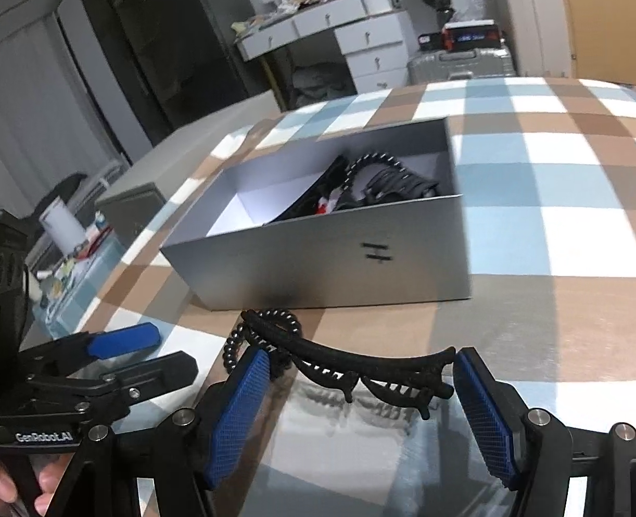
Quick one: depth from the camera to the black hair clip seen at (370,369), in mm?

113 millimetres

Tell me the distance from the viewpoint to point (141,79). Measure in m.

2.027 metres

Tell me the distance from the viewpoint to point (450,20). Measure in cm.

116.9 centimetres

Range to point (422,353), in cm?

14.1 centimetres

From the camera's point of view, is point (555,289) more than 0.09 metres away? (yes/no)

yes

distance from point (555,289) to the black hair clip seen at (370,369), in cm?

10.7 centimetres

